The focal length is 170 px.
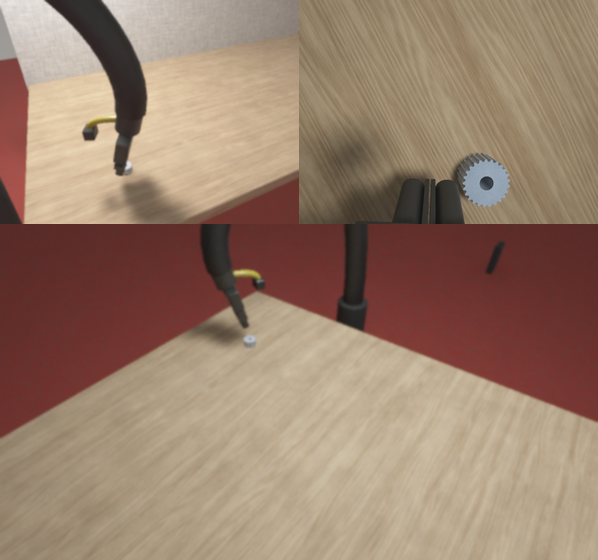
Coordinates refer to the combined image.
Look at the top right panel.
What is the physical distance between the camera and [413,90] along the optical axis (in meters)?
0.12

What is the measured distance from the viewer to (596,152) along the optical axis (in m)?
0.15

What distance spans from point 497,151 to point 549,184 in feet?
0.17

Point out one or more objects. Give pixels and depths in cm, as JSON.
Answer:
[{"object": "gear", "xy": [488, 184], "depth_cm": 12.2}]

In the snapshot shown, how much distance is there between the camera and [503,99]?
0.14 metres

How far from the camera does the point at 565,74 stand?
143 mm

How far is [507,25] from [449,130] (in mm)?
91

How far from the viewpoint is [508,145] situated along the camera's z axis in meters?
0.14

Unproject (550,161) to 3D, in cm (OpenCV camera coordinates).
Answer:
(7.9, 3.9, 14.3)

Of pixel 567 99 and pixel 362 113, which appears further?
pixel 567 99

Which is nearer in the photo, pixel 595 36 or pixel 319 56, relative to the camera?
pixel 319 56

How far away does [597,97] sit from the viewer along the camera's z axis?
5.82 inches

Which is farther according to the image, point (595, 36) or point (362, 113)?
point (595, 36)

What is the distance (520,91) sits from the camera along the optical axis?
5.43 inches

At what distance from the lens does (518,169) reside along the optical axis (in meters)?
0.14

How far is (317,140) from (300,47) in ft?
0.22

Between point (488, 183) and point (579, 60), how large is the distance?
12.0 centimetres

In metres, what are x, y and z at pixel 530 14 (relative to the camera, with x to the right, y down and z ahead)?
(0.062, -0.075, 0.138)
